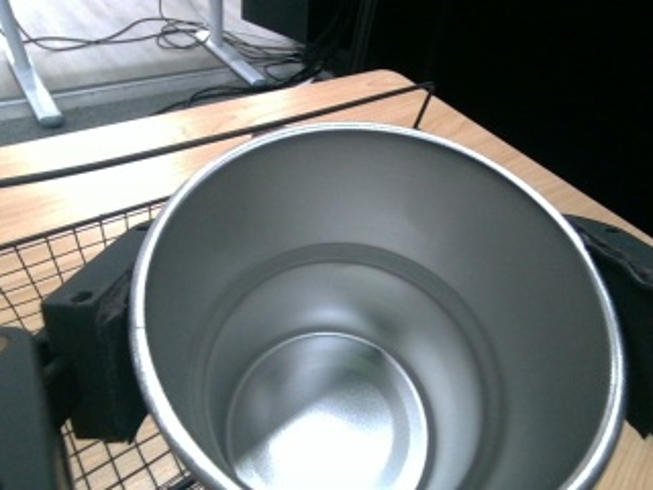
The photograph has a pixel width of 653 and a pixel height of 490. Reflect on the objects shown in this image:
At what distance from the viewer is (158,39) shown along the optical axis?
1.905m

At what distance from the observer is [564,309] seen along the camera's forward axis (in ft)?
0.264

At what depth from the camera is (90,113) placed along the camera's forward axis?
4.790 feet

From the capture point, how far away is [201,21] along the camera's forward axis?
207.1 centimetres

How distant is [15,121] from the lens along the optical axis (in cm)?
137.2

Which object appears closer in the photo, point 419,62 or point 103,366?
point 103,366

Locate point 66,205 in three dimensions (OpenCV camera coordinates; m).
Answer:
(-0.201, -0.031, 0.346)

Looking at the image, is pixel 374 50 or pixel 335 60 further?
pixel 335 60

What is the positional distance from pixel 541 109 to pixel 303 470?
1212 millimetres

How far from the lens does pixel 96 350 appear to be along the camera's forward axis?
67 millimetres

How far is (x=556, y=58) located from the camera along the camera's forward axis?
1.039 m

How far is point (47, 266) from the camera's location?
0.303 metres

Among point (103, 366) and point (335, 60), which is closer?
point (103, 366)

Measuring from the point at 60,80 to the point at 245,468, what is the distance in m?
1.836

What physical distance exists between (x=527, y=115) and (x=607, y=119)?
0.212m

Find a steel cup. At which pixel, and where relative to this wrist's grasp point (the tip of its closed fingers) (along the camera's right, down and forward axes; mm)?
(370, 337), offset (-3, 18, 6)

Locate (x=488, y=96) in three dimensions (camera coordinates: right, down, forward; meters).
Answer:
(0.464, -0.423, 1.243)

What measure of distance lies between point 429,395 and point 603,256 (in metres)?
0.051
